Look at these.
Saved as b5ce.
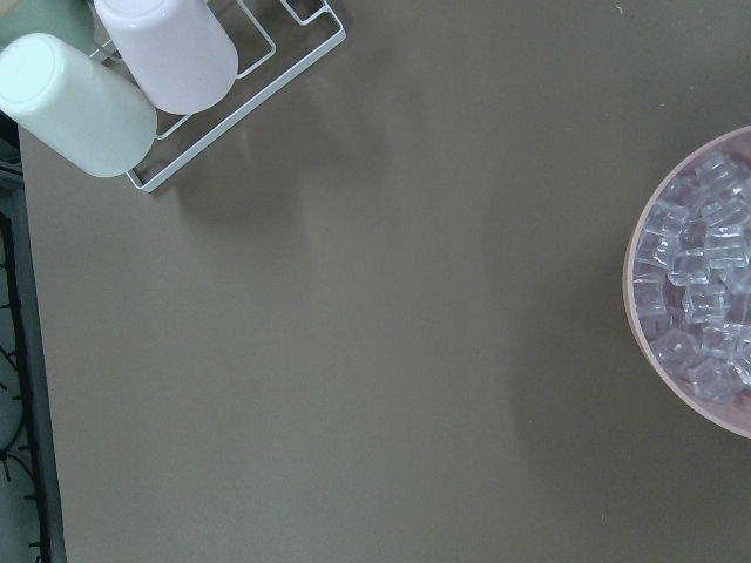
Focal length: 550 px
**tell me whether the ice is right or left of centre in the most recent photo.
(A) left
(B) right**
(B)

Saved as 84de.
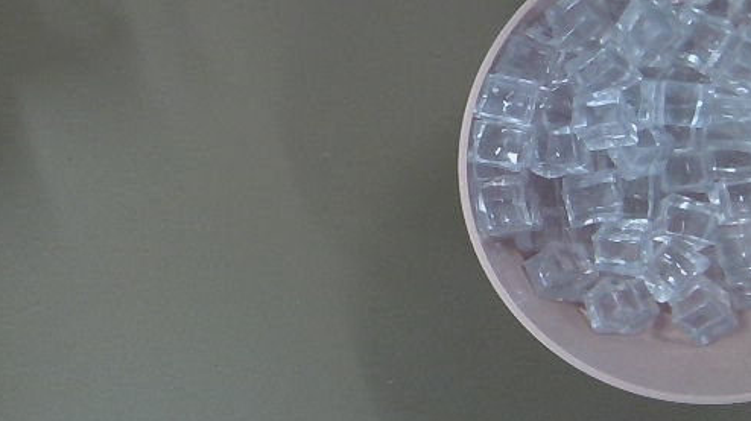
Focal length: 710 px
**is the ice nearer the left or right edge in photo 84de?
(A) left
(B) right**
(B)

